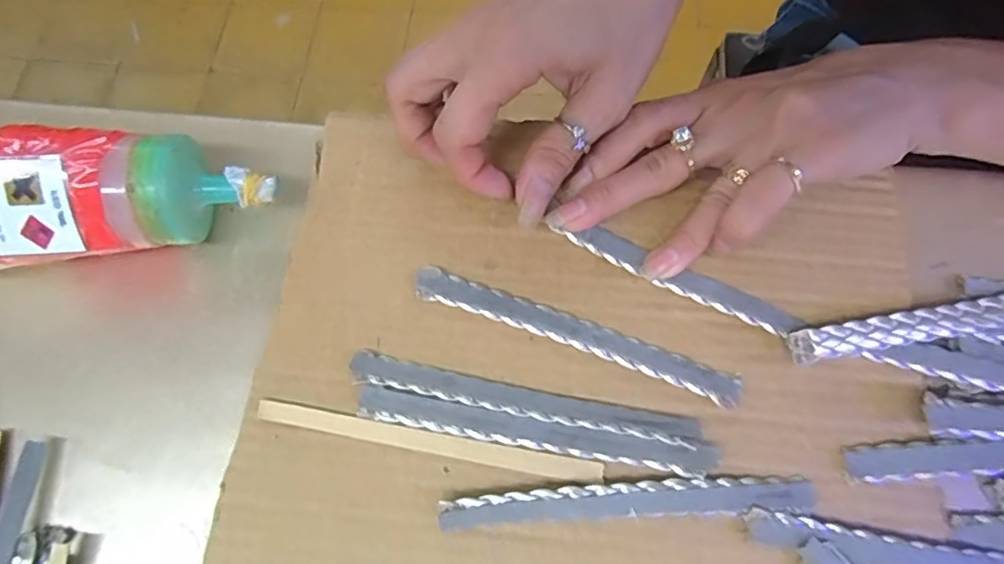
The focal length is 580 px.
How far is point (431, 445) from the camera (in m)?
0.220
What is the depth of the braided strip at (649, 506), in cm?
21.2
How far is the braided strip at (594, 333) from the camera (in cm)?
23.5
